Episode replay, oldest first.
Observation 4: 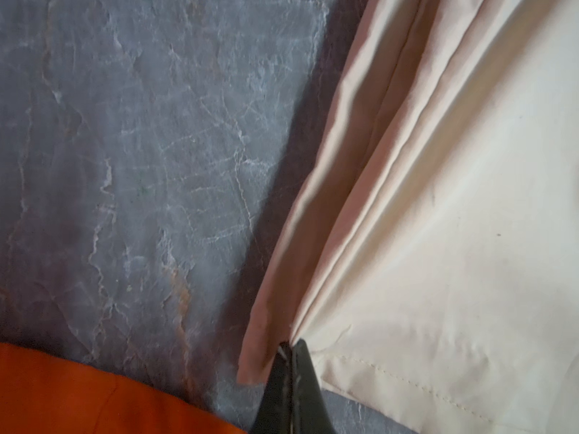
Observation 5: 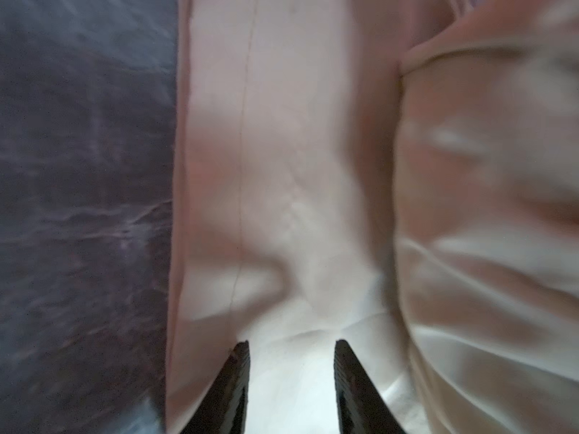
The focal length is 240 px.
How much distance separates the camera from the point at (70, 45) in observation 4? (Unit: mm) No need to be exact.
119 mm

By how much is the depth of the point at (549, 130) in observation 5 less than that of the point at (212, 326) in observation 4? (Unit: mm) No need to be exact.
61 mm

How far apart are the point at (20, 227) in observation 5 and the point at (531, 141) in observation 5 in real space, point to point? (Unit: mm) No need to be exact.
144 mm

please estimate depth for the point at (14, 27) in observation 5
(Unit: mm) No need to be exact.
62 mm

